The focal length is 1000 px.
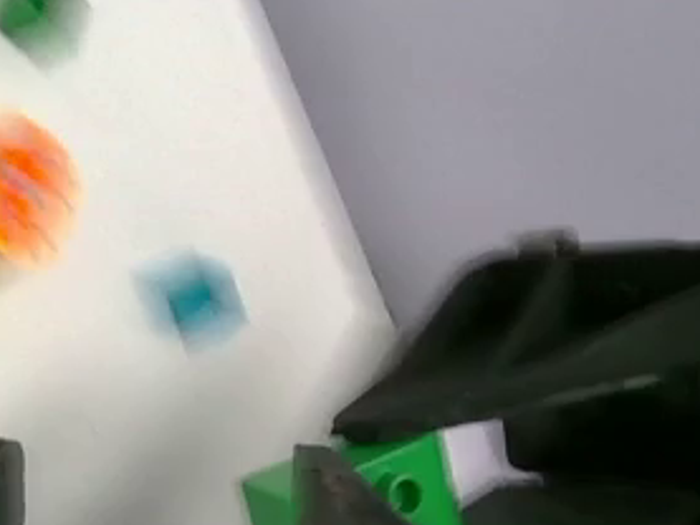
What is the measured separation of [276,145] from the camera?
0.645 meters

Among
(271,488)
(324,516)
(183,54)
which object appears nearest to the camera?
(324,516)

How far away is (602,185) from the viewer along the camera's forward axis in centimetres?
71.5

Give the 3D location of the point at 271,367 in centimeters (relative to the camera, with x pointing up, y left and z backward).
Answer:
(-6.4, 4.8, -60.4)

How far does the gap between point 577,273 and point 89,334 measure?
0.883 ft

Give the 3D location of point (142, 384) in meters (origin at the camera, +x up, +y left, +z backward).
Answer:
(-0.061, 0.103, -0.483)

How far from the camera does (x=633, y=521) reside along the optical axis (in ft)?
0.756

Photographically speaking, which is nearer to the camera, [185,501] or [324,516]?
[324,516]

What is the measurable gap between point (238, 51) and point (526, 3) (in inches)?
7.39

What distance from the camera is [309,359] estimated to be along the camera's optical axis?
64.8 centimetres

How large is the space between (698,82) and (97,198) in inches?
15.51

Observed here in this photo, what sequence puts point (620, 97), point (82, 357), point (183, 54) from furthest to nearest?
point (620, 97), point (183, 54), point (82, 357)

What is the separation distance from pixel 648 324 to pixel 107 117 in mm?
339

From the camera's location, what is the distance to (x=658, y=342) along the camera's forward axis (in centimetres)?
21.4

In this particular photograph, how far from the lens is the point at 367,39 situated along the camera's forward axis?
0.706 m

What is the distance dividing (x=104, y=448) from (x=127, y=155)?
0.489ft

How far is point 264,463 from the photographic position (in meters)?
0.578

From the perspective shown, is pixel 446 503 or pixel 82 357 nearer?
pixel 446 503

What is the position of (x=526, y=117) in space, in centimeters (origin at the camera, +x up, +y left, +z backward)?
(9.6, -11.6, -70.5)

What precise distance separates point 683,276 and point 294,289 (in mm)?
419

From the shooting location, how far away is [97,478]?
1.445 ft

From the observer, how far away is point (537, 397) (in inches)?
8.18

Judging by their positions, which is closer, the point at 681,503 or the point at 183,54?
the point at 681,503
